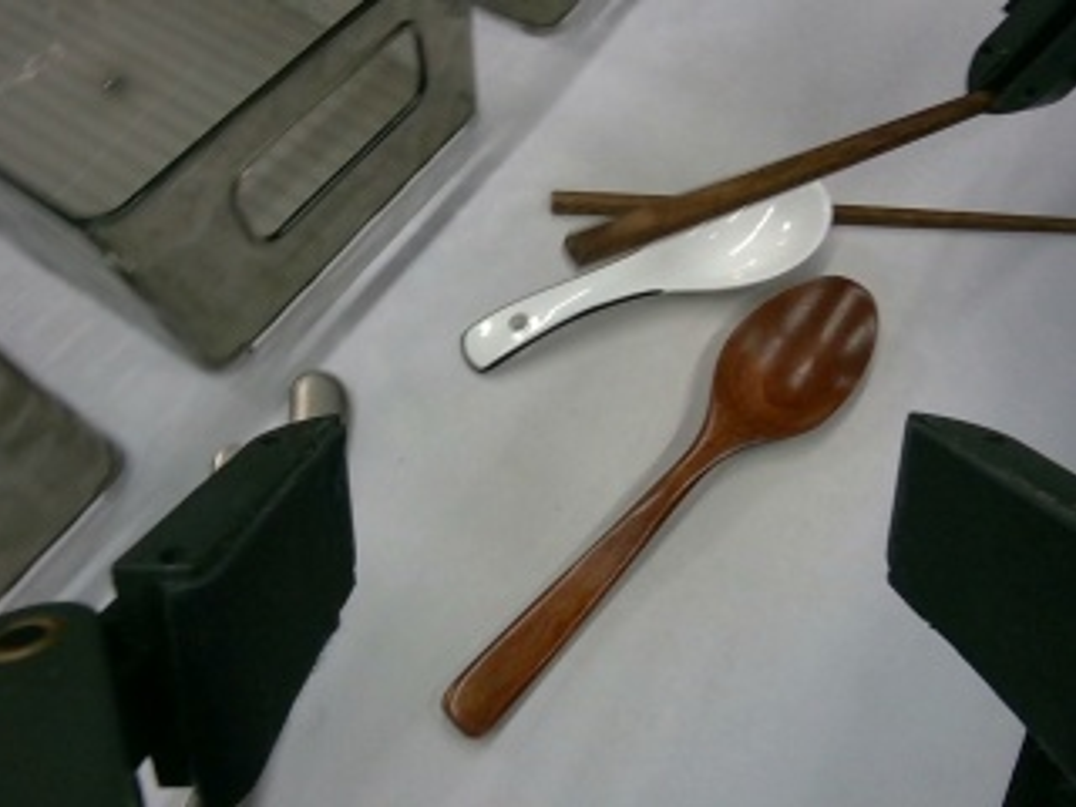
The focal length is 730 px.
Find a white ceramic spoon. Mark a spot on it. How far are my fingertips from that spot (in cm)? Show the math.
Where the fingertips would meet: pixel (626, 453), depth ≈ 11.4 cm
White ceramic spoon: pixel (744, 247), depth ≈ 25.1 cm
Ahead = object depth - fingertip depth = 25.1 - 11.4 = 13.7 cm
Right of the fingertips ≈ 5.3 cm
Down from the fingertips ≈ -6.2 cm
Total distance = sqrt(ahead^2 + right^2 + down^2) = sqrt(13.7^2 + 5.3^2 + (-6.2)^2) = 15.9 cm
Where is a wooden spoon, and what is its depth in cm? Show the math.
Location: (795, 358)
Edges: (445, 709), (863, 291)
Size in pixels = sqrt((863 - 445)^2 + (709 - 291)^2) = 591 px
Physical size ≈ 18.0 cm
Distance = focal length * physical size / size in pixels = 730 * 18.0 / 591 = 22.2 cm
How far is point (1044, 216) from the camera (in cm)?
27.9
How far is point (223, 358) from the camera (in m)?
0.23
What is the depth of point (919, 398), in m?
0.24
